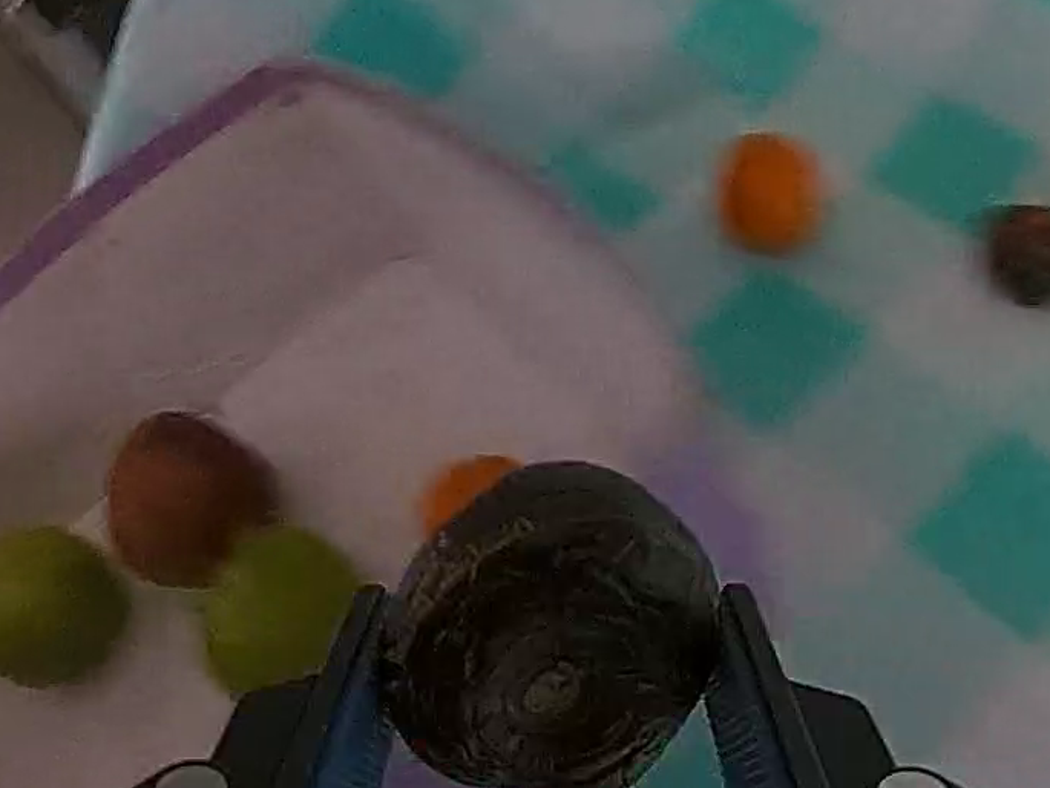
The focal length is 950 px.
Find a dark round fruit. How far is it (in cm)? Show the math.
Position in the image: (558, 632)
Opposite edges: (426, 545), (675, 732)
Apparent size = √((675 − 426)² + (732 − 545)²) = 311 px
Real size ≈ 3.8 cm
Depth = focal length × real size / apparent size = 950 × 3.8 / 311 = 11.6 cm
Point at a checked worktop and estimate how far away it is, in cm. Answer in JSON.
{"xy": [1010, 548], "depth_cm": 27.1}
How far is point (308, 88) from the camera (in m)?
0.337
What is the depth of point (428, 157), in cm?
30.4
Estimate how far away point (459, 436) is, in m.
0.358
